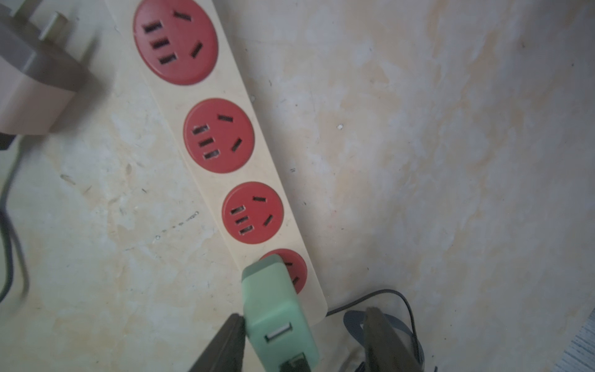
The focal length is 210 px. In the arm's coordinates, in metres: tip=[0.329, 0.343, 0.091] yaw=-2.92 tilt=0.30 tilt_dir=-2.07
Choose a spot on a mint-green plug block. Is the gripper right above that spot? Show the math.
Mint-green plug block: at (273, 302)
Going straight down, the gripper lands at: (296, 317)
Error right in the image: about -0.010 m
Error up in the image: about 0.006 m
Image right, in the arm's axes = (cos(yaw), sin(yaw)) = (cos(-2.92), sin(-2.92)) = (-0.976, -0.220)
Image up, in the arm's axes = (-sin(yaw), cos(yaw)) = (0.220, -0.976)
Move = error right * image right + error up * image up = -0.010 * (-0.976, -0.220) + 0.006 * (0.220, -0.976) = (0.011, -0.004) m
Target = tip + move = (0.329, 0.343) + (0.011, -0.004) = (0.340, 0.339) m
Distance to move = sqrt(0.011^2 + (-0.004)^2) = 0.012 m
Lined up (within 0.02 m)? 0.012 < 0.02, so yes
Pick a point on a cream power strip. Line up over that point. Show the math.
Cream power strip: at (196, 90)
Going straight down, the gripper lands at: (296, 317)
Error right in the image: about -0.043 m
Error up in the image: about 0.096 m
Image right, in the arm's axes = (cos(yaw), sin(yaw)) = (cos(-2.92), sin(-2.92)) = (-0.976, -0.220)
Image up, in the arm's axes = (-sin(yaw), cos(yaw)) = (0.220, -0.976)
Move = error right * image right + error up * image up = -0.043 * (-0.976, -0.220) + 0.096 * (0.220, -0.976) = (0.063, -0.084) m
Target = tip + move = (0.329, 0.343) + (0.063, -0.084) = (0.392, 0.259) m
Distance to move = sqrt(0.063^2 + (-0.084)^2) = 0.105 m
Lined up already (within 0.02 m)? 0.105 >= 0.02, so no
